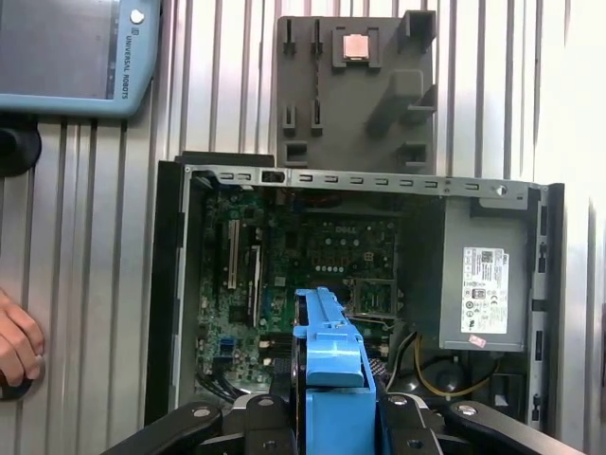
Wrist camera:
(1) is pixel (590, 405) more distant from the lens than pixel (485, 348)
Yes or no?
Solution: yes
(2) Work out how far pixel (277, 422) is from the camera's viewpoint.
Solution: 4.0 inches
(3) Find the distance between pixel (24, 342) and the camera.
Solution: 17.7 inches
(4) Estimate the distance between the camera and pixel (204, 89).
Solution: 19.8 inches
